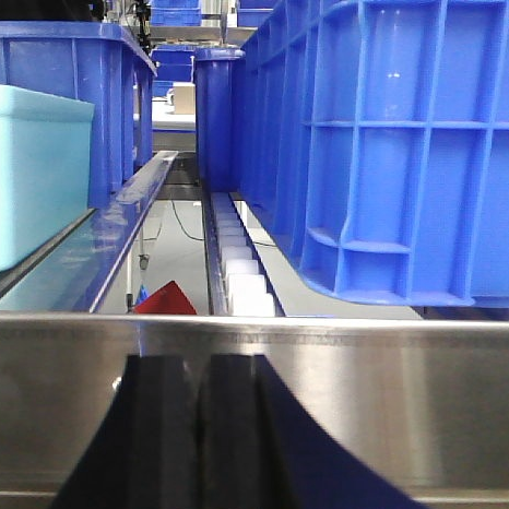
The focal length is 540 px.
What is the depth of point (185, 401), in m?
0.09
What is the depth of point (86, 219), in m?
0.48
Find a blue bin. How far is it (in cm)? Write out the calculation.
Location: (216, 62)
Endpoints: (213, 190), (219, 48)
Size in pixels = sqrt((219 - 213)**2 + (190 - 48)**2) = 142 px
True size ~ 17.2 cm
Distance = focal length * true size / size in pixels = 540 * 17.2 / 142 = 65.4 cm
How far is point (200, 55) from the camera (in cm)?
66.9
